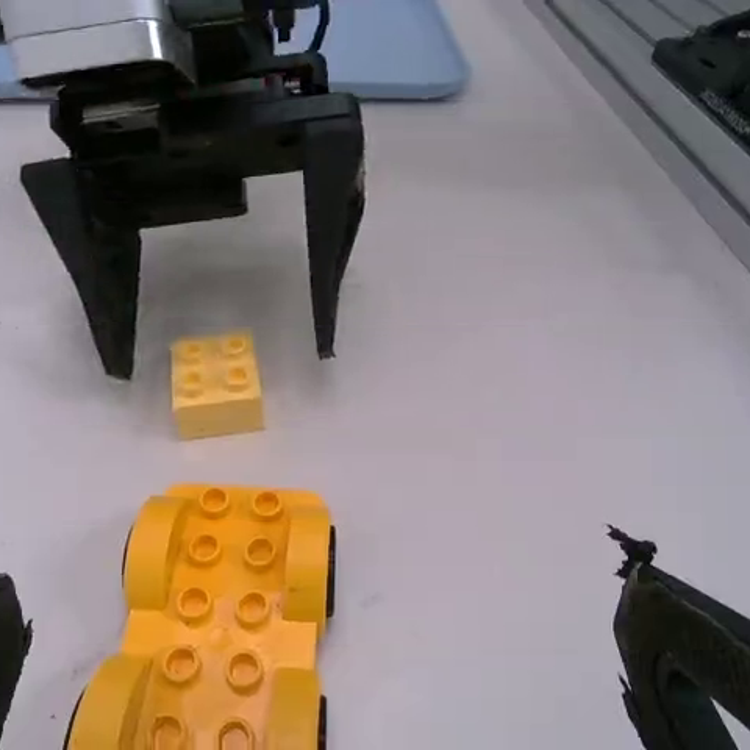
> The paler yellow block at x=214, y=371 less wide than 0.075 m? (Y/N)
Y.
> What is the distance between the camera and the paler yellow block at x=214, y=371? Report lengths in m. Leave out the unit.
0.229
